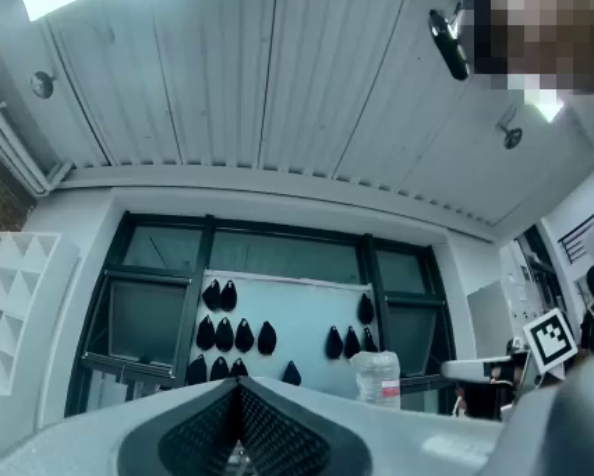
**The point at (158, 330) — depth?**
1.479 meters

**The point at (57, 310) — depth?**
0.829 meters

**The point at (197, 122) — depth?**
1.551 meters

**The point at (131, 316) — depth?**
1.451 meters

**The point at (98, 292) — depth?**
1.278 meters

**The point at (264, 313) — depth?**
1.722 meters

